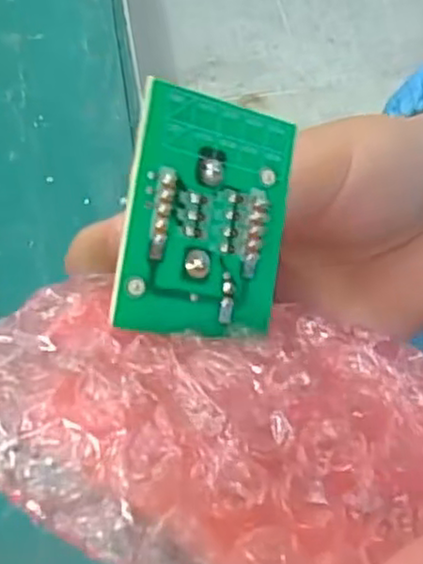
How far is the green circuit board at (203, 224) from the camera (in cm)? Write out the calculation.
Opposite edges: (221, 99), (185, 335)
Physical size ≈ 4.1 cm
Size in pixels = √((221 − 185)² + (335 − 99)²) = 239 px
Focal length ≈ 690 px
Distance from the camera = focal length × physical size ÷ size in pixels = 690 × 4.1 ÷ 239 = 11.8 cm
